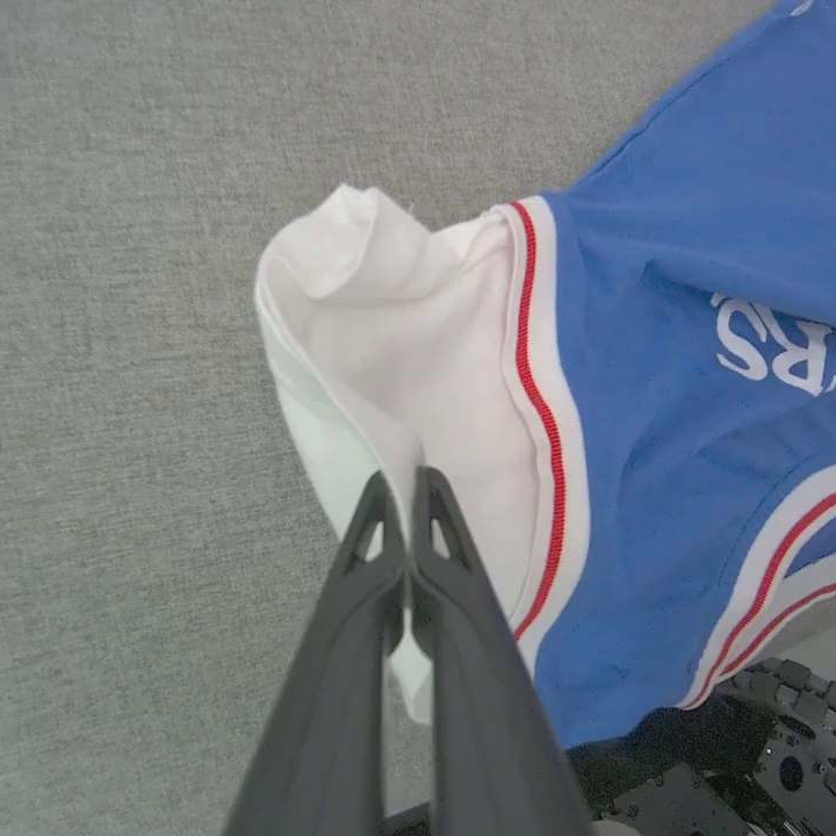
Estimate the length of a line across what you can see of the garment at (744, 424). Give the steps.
Actual span ≈ 19.3 cm
Edges: (611, 151), (829, 596)
Span in the image = √((829 − 611)² + (596 − 151)²) = 496 px
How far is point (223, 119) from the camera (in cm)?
15.9
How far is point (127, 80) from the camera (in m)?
0.15
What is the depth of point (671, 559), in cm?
18.4
